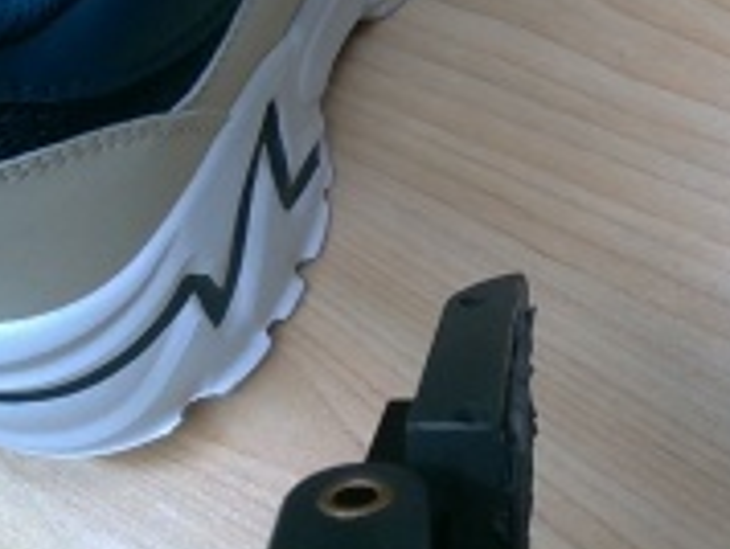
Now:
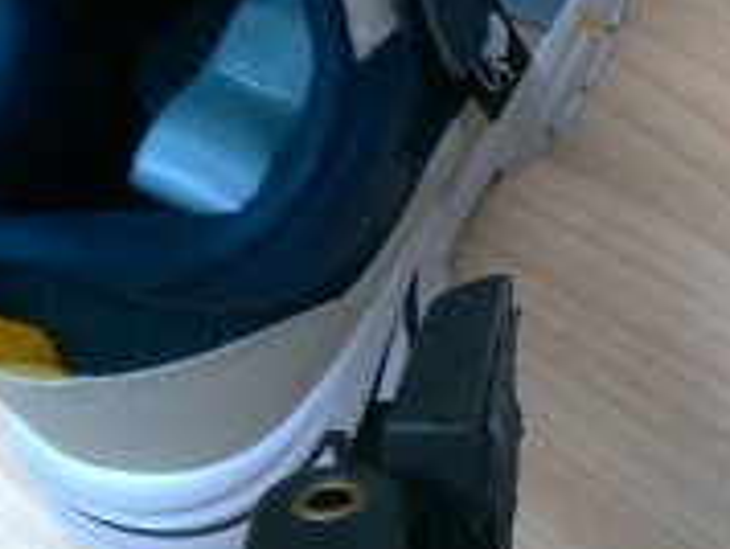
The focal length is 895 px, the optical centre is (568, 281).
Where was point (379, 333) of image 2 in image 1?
[233, 165]
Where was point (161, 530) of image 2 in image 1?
[2, 393]
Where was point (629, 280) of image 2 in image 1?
[519, 111]
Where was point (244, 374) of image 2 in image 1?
[56, 194]
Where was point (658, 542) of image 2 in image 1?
[565, 374]
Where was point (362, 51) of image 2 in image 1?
out of view
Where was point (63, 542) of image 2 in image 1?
out of view
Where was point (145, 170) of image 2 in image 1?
out of view
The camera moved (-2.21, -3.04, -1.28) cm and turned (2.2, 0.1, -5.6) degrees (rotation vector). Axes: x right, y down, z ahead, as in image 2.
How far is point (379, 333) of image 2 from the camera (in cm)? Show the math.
Match in image 1: (233, 165)
Lens distortion: small
Corrected for the turn = (233, 165) rotated by (-2.2, -0.1, 5.6) degrees = (244, 168)
Parallax in y = 168 - 333 = -165 px
Pixels from centre = 168 - 281 = -113 px
Depth = (focal length * move down - pixels from centre * move ahead) / parallax = (895 * (-3.04) - (-113) * (-1.28)) / (-165) = (-2720.8 - 144.64) / (-165) = -2865.44 / (-165) = 17.4 cm
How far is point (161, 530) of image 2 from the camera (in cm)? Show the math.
Match in image 1: (2, 393)
Lens distortion: small
Corrected for the turn = (2, 393) rotated by (-2.2, -0.1, 5.6) degrees = (-13, 372)
Parallax in x = -13 - 161 = -174 px
Pixels from centre = -13 - 568 = -581 px
Depth = (focal length * move right - pixels from centre * move ahead) / parallax = (895 * (-2.21) - (-581) * (-1.28)) / (-174) = (-1977.95 - 743.68) / (-174) = -2721.63 / (-174) = 15.6 cm
